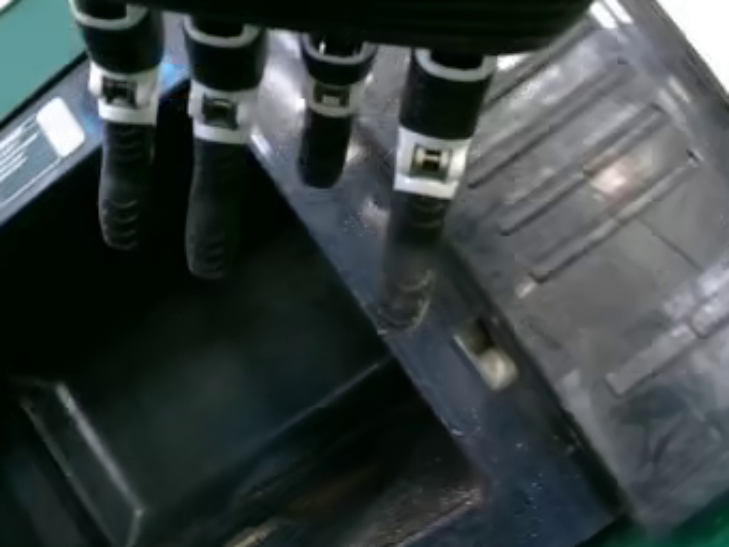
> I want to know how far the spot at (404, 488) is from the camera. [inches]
About 14.3 in.
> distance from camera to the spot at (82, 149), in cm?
Roughly 29.0 cm from the viewpoint.
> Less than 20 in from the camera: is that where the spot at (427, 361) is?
yep
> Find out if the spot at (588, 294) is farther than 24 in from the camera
nope
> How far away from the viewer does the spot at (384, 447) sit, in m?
0.477 m from the camera.
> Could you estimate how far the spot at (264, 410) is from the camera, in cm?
That's 58.6 cm.
